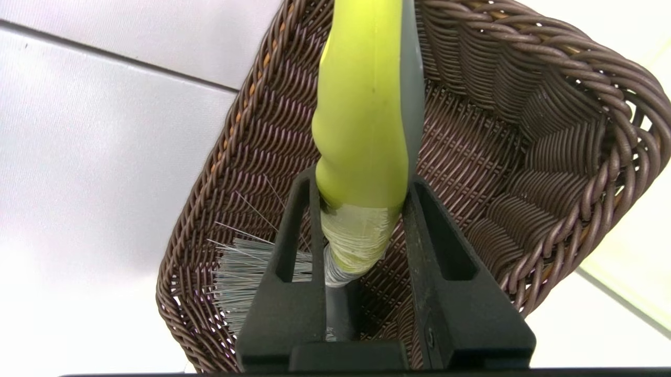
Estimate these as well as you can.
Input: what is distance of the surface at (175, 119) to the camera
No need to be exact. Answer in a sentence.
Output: The camera is separated from the surface at (175, 119) by 21 centimeters.
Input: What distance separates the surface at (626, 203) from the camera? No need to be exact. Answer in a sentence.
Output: The surface at (626, 203) lies at roughly 12 centimeters from the camera.
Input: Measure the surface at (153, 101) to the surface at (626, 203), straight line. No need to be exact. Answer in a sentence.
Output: The direct distance between the surface at (153, 101) and the surface at (626, 203) works out to 23 centimeters.
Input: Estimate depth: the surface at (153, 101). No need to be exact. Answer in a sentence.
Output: The estimated depth of the surface at (153, 101) from the camera is 19 centimeters.
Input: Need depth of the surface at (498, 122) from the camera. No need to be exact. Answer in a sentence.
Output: The surface at (498, 122) appears at a camera distance of 22 centimeters.
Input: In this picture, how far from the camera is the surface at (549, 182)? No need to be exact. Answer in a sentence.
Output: The z-distance from the camera to the surface at (549, 182) is 17 centimeters.
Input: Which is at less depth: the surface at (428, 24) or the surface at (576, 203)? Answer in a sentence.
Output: Of the surface at (576, 203) and the surface at (428, 24), the one nearer the lens is the surface at (576, 203).
